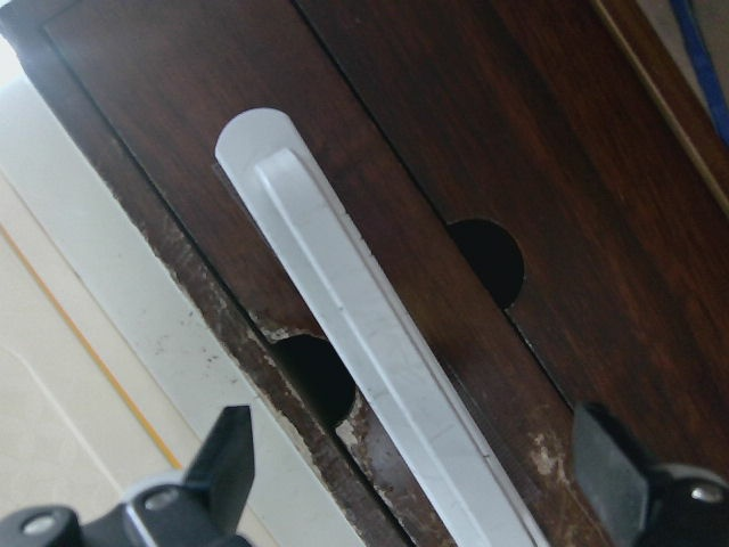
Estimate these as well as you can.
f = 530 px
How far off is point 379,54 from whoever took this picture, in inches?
7.5 in.

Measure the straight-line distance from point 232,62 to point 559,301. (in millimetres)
Just about 146 mm.

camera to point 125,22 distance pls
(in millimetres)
Somewhere near 181 mm.

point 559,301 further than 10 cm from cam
yes

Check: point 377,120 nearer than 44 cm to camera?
yes

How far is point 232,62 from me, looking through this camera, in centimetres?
Estimated at 18.5 cm.

